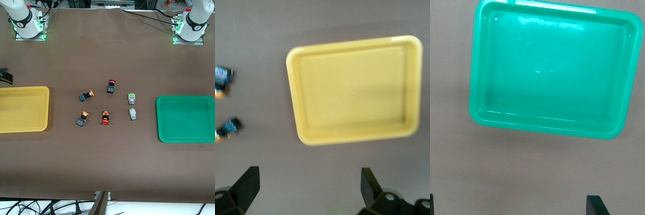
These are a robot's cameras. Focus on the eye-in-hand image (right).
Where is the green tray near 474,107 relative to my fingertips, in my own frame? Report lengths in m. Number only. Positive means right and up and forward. [-0.100, 0.019, 0.382]
